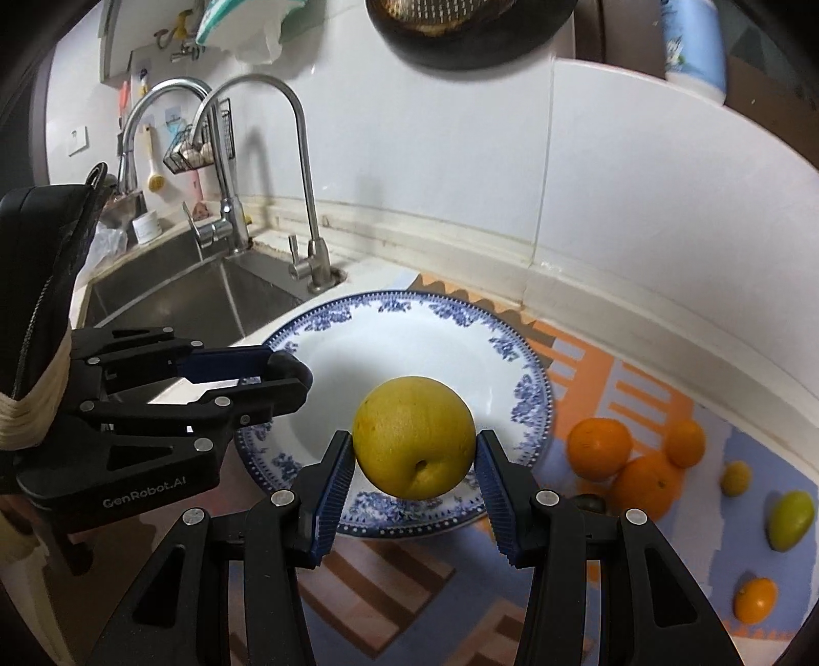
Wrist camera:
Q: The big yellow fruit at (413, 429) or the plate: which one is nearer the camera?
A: The big yellow fruit.
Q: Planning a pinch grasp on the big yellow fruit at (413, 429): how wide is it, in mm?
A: Somewhere near 44 mm.
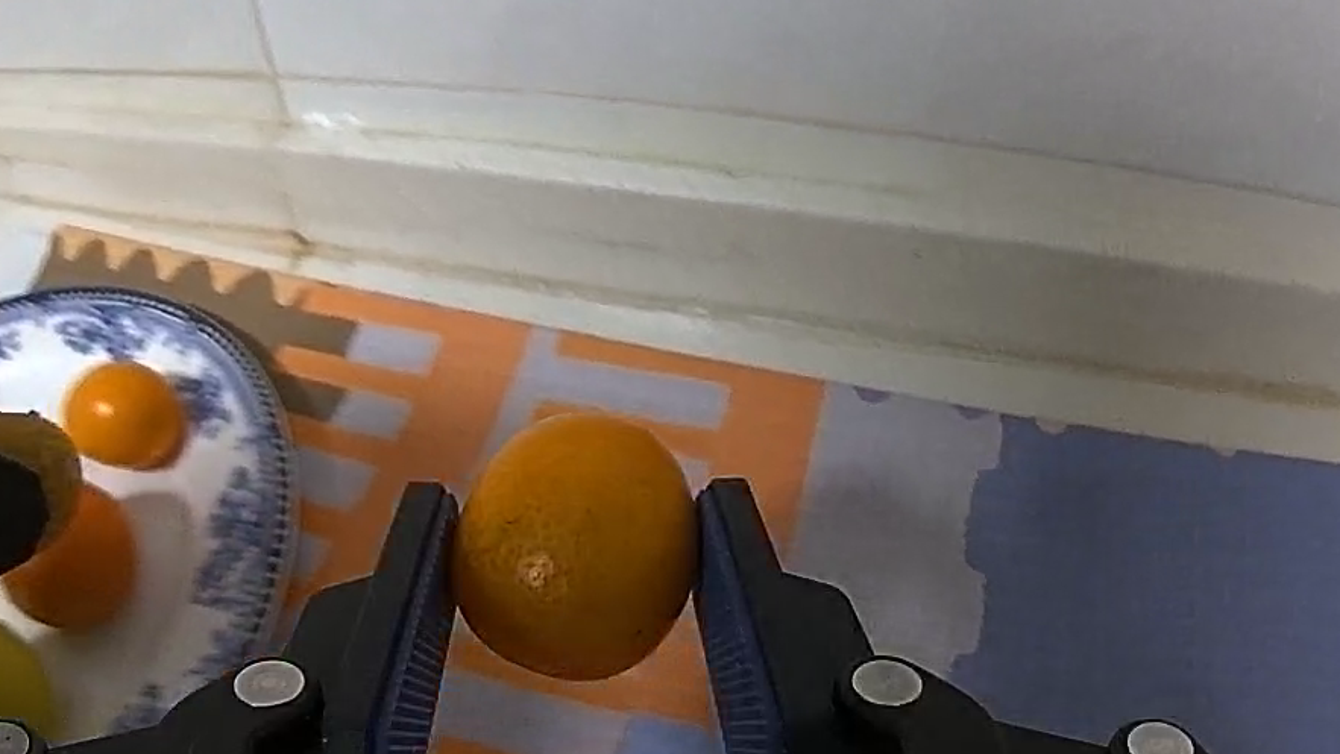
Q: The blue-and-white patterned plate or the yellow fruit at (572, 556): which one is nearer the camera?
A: The yellow fruit.
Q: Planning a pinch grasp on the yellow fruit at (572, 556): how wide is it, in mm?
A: Somewhere near 29 mm.
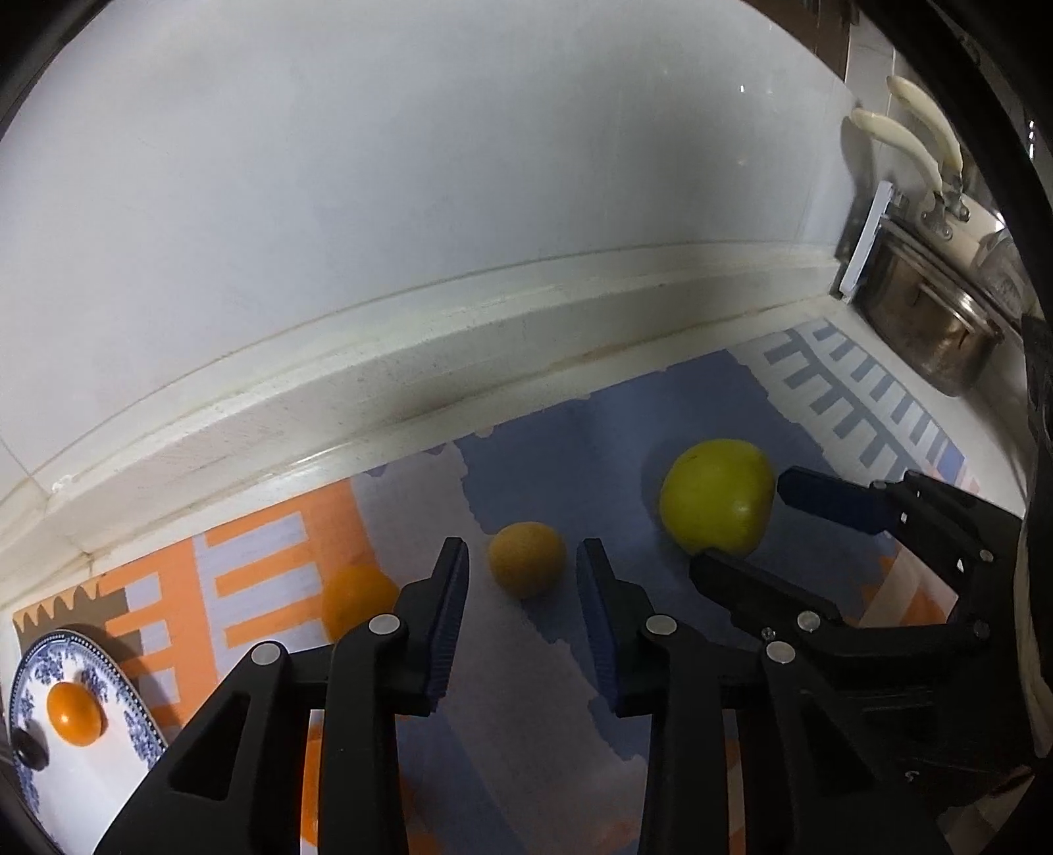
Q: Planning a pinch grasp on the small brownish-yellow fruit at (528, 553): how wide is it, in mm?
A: Somewhere near 26 mm.
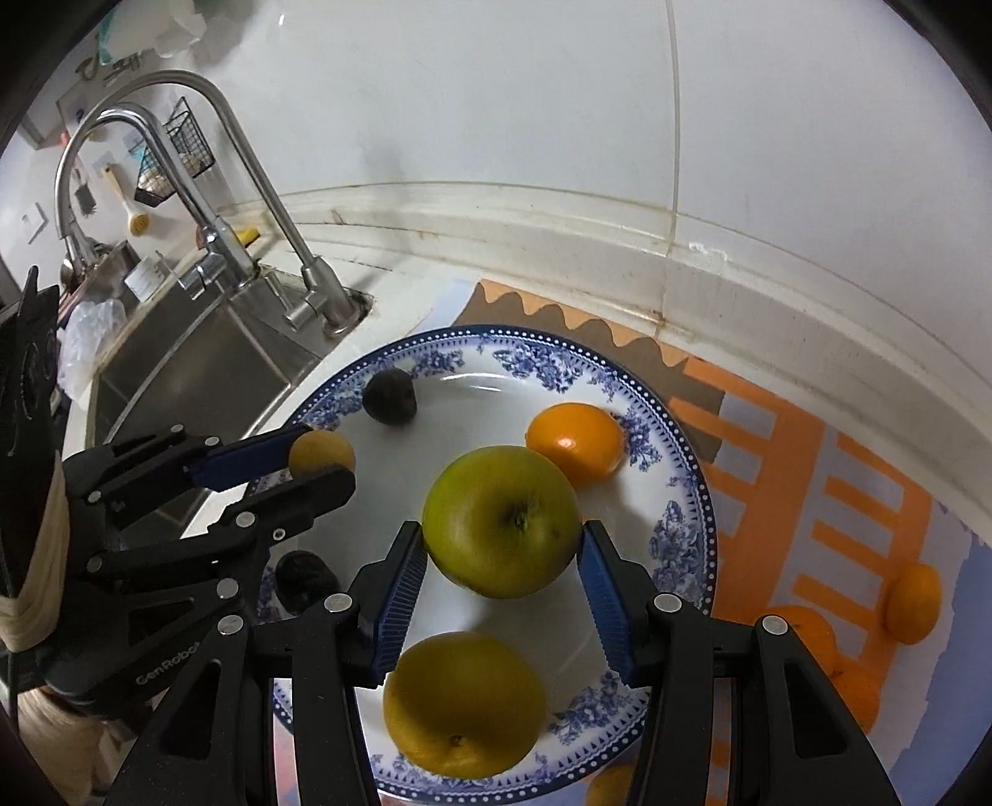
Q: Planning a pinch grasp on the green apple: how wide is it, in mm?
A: Somewhere near 44 mm.
